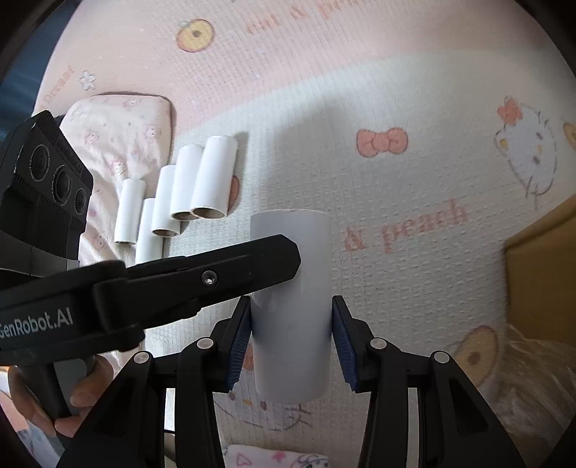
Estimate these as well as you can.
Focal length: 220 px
the spot at (288, 134) behind the spot at (289, 316) (depth)	12.9 cm
the spot at (471, 185) behind the white cardboard tube at (292, 306) (depth)	3.7 cm
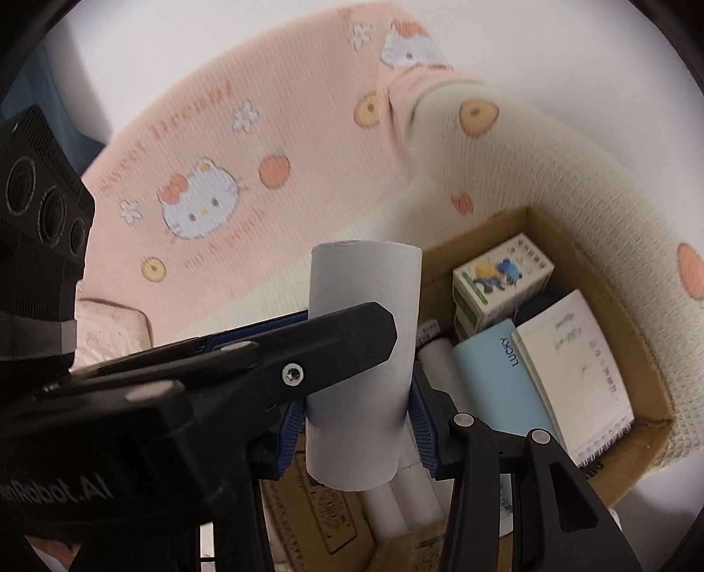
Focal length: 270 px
the pink-and-cream cartoon-cat blanket at (263, 145) behind the spot at (280, 442) (depth)	32.2 cm
